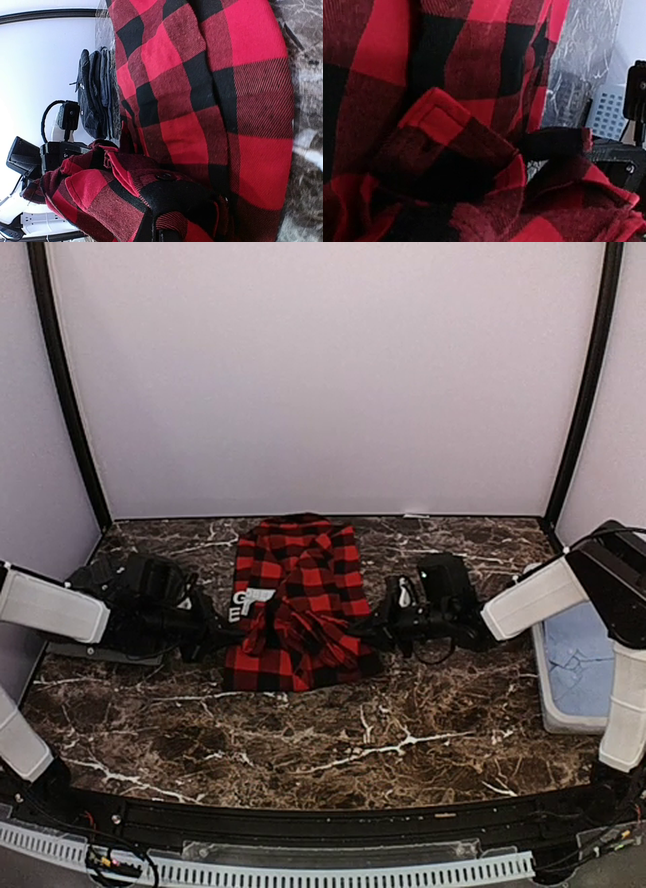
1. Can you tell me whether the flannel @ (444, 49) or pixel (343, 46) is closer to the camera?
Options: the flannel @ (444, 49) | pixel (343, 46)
pixel (343, 46)
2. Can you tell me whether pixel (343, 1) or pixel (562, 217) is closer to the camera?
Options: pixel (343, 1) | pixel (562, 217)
pixel (343, 1)
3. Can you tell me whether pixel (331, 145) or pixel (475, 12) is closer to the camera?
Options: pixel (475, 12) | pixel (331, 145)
pixel (331, 145)
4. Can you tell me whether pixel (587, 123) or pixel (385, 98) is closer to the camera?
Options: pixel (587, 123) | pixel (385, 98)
pixel (385, 98)
